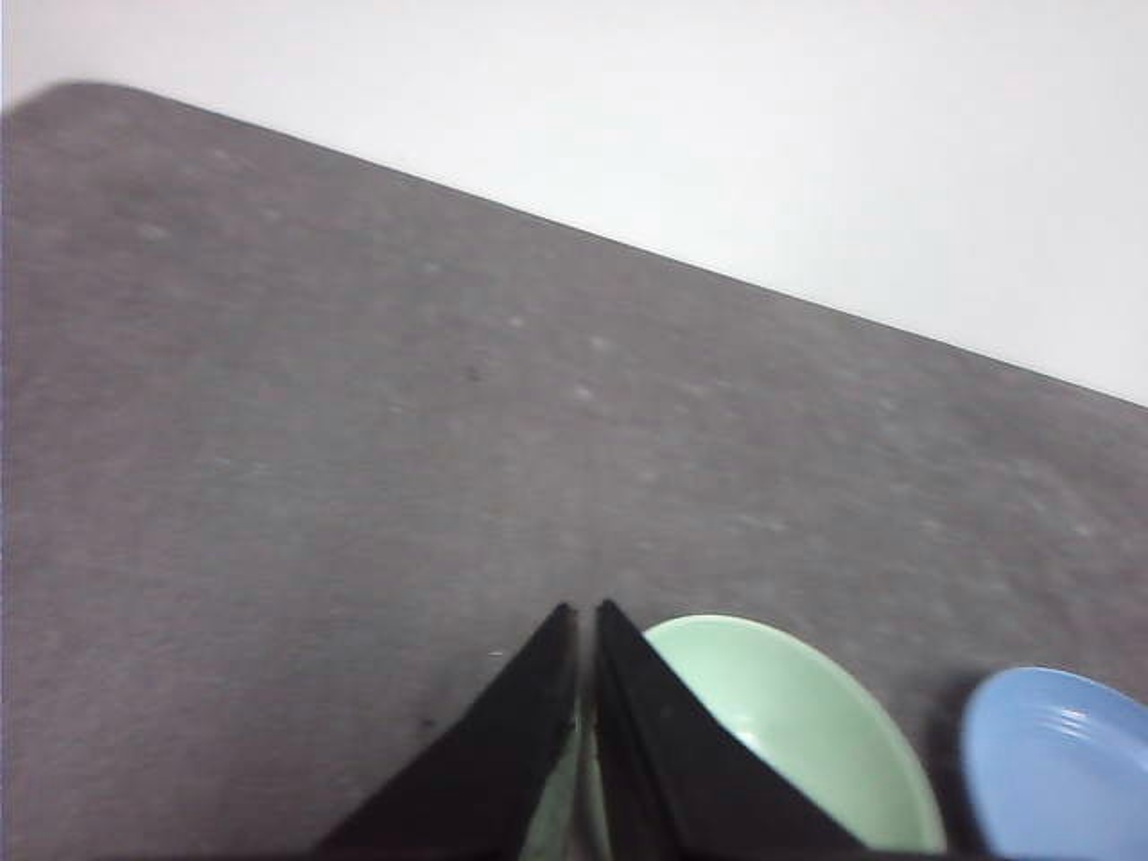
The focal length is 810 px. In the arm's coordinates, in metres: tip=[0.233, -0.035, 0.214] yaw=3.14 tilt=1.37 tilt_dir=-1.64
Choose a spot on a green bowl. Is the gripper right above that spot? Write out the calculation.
Green bowl: pixel (790, 727)
Spot straight below the gripper: below the image
Offset right in the image ≈ 0.149 m
Offset up in the image ≈ 0.141 m
Image right, in the arm's axes = (cos(yaw), sin(yaw)) = (cos(3.14), sin(3.14)) = (-1.000, 0.002)
Image up, in the arm's axes = (-sin(yaw), cos(yaw)) = (-0.002, -1.000)
Move = offset right * image right + offset up * image up = 0.149 * (-1.000, 0.002) + 0.141 * (-0.002, -1.000) = (-0.149, -0.141) m
Target = tip + move = (0.233, -0.035) + (-0.149, -0.141) = (0.084, -0.176) m
Distance to move = sqrt((-0.149)^2 + (-0.141)^2) = 0.205 m
Lined up (within 0.02 m)? 0.205 >= 0.02, so no
